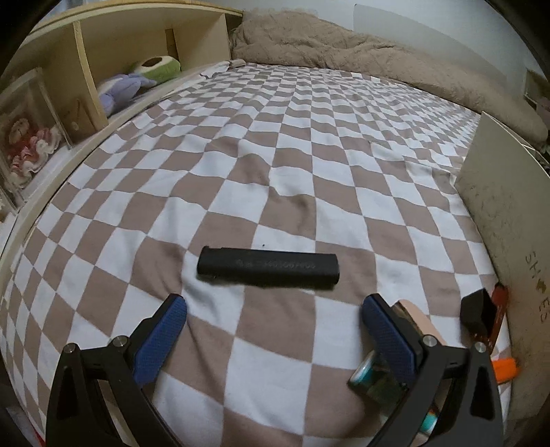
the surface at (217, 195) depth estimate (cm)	16.0
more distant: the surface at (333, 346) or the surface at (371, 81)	surface at (371, 81)
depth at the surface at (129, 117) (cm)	30.0
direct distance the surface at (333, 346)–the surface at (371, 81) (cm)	79.8
